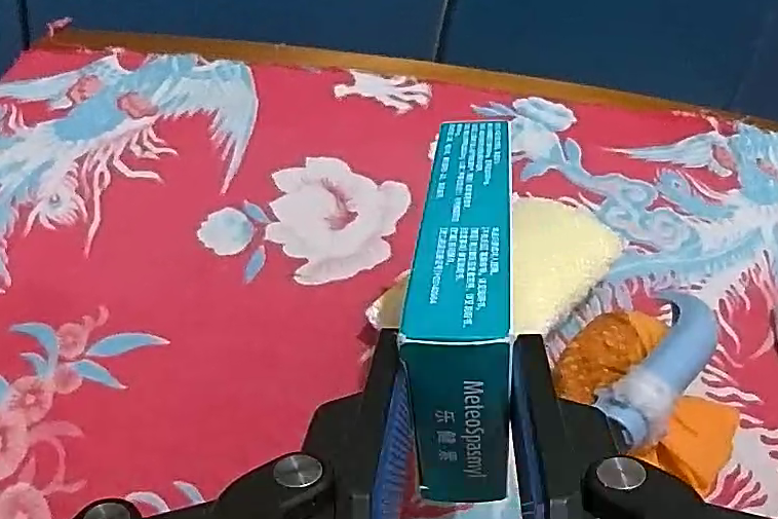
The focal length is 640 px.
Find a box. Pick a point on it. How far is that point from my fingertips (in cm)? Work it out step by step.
Where the fingertips would meet: at (465, 351), depth ≈ 13.1 cm
Box: at (455, 319), depth ≈ 9.7 cm
Ahead = object depth − fingertip depth = 9.7 − 13.1 = -3.4 cm
Right of the fingertips ≈ -0.2 cm
Down from the fingertips ≈ -1.4 cm
Distance = √(ahead² + right² + down²) = √((-3.4)² + (-0.2)² + (-1.4)²) = 3.7 cm
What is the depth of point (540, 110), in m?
0.349
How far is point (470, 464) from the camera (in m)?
0.113
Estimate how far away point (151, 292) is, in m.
0.200
